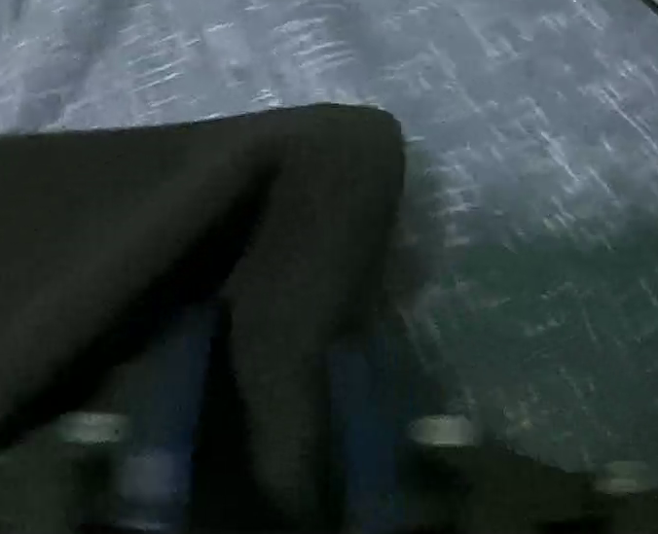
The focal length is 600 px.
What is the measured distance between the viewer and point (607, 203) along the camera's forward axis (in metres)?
0.146

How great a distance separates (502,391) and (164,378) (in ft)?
0.252

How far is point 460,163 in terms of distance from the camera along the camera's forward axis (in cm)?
15.3

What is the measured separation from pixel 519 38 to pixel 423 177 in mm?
57

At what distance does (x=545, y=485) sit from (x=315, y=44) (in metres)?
0.139

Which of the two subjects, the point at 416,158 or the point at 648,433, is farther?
the point at 416,158

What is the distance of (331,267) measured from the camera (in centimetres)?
12.8

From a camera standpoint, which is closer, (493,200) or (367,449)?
(367,449)

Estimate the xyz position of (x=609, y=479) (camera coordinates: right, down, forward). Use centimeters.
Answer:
(4.1, 3.2, 7.7)

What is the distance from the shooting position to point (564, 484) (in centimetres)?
7.6

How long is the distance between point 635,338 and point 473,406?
0.142 ft

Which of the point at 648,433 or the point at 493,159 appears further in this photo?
the point at 493,159

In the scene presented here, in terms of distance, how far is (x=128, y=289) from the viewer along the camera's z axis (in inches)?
4.84

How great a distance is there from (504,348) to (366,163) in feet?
0.178

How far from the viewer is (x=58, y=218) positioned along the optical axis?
0.135 meters

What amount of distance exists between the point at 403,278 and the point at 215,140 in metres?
0.055

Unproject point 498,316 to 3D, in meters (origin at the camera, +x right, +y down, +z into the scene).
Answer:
(0.040, 0.013, 0.139)

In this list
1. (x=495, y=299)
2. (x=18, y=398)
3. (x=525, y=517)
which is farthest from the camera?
(x=495, y=299)

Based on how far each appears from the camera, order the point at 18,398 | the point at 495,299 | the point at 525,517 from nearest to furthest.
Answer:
the point at 525,517 < the point at 18,398 < the point at 495,299

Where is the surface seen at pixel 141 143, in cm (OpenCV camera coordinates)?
(-4.6, -3.0, 14.0)

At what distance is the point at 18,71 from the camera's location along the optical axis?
17.6cm

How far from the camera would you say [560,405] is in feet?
0.425

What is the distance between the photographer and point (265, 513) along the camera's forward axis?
0.361 ft
